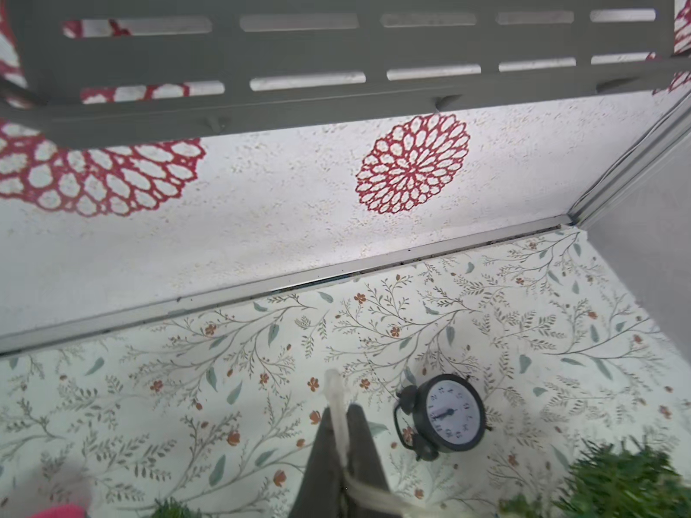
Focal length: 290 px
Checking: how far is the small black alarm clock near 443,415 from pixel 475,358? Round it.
Approximately 11 cm.

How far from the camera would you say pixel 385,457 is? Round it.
37 cm.

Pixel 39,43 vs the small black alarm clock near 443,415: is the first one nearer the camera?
Yes.

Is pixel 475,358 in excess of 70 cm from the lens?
No.

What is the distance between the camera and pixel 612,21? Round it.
20 cm.

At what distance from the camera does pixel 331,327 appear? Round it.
Maybe 45 cm.

